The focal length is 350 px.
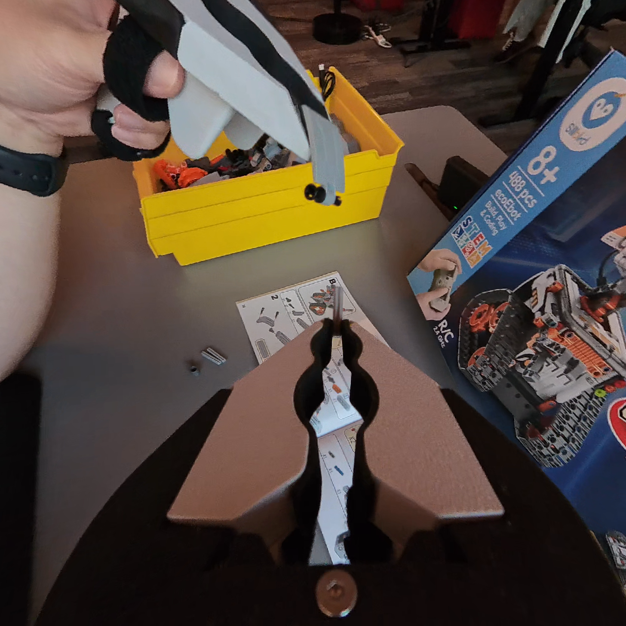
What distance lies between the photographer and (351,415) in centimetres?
30.5

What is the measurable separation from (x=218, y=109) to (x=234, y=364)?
0.758 ft

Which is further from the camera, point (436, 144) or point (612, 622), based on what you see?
point (436, 144)

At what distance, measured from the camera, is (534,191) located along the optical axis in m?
0.267

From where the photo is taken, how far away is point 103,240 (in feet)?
1.544

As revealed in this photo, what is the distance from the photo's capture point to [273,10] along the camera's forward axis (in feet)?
10.608

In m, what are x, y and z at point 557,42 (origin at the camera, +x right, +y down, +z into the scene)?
(1.256, -1.353, 1.826)

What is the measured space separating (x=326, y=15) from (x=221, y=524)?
3641mm

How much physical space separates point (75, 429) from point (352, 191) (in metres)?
0.377

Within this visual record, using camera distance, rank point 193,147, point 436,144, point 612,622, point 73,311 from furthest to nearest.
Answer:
point 436,144, point 73,311, point 193,147, point 612,622

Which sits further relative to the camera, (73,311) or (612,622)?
(73,311)

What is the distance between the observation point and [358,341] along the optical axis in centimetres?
11.5

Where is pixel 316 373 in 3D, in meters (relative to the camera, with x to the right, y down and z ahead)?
(0.002, 0.020, 0.106)

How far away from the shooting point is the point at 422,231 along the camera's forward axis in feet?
1.533

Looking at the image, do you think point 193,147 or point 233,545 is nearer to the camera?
point 233,545

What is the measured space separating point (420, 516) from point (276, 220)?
1.317ft

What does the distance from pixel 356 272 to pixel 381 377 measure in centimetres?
33.6

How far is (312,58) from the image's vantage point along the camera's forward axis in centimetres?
266.6

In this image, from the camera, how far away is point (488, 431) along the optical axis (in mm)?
76

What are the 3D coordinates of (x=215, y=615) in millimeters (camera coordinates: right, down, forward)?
(-13, 42, 45)

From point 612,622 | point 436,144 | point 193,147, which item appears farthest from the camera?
point 436,144

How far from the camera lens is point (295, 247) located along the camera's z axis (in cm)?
45.5

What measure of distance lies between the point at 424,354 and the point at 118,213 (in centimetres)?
43.6
